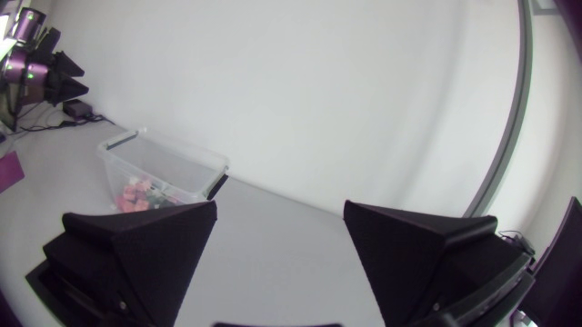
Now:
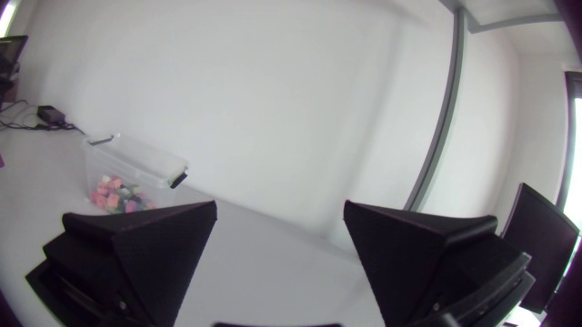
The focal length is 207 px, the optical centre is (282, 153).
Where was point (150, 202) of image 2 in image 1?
hidden
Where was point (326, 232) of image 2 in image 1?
hidden
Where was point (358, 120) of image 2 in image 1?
[425, 106]
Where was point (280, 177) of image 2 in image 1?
[336, 169]
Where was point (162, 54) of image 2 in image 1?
[192, 32]
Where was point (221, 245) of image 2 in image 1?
[268, 255]
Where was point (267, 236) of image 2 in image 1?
[320, 239]
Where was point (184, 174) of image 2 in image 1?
[224, 176]
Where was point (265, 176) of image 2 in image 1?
[319, 168]
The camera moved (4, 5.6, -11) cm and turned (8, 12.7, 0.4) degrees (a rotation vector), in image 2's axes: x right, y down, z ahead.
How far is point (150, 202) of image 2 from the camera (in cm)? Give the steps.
Match in image 1: hidden, so can't triangulate
Estimated depth: about 38.7 cm
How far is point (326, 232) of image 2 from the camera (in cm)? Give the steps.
Match in image 1: hidden, so can't triangulate
Estimated depth: about 86.2 cm
